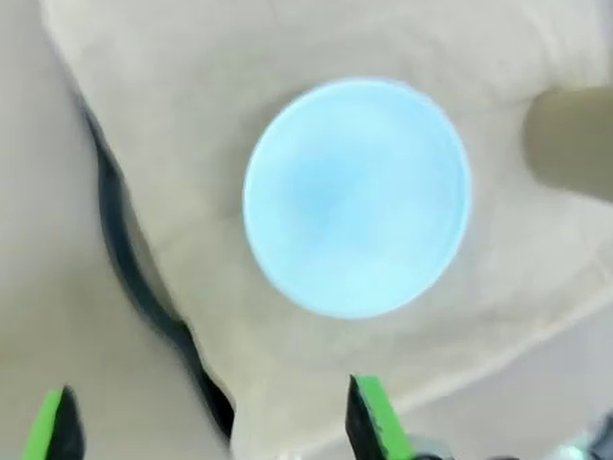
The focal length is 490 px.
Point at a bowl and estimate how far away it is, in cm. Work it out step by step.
Position in the image: (356, 198)
Edges: (356, 79), (356, 317)
Span in pixels = 317 - 79 = 238 px
Physical span ~ 11.3 cm
Depth = focal length * physical span / span in pixels = 490 * 11.3 / 238 = 23.3 cm
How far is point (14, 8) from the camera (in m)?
0.23
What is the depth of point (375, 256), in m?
0.23
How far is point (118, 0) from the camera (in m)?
0.22
